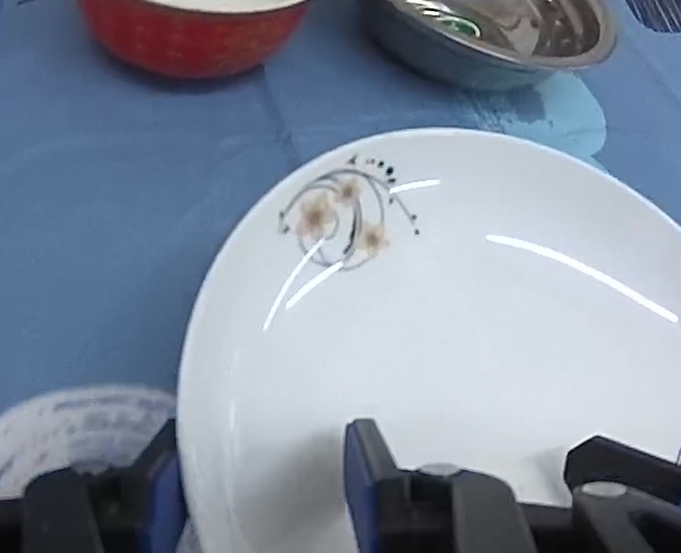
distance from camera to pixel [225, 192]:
27 centimeters.
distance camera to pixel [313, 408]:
17 centimeters.
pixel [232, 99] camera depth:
30 centimeters.
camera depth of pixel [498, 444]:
18 centimeters.
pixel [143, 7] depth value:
24 centimeters.
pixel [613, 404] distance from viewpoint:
20 centimeters.
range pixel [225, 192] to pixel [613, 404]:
15 centimeters.
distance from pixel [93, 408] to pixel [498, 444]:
11 centimeters.
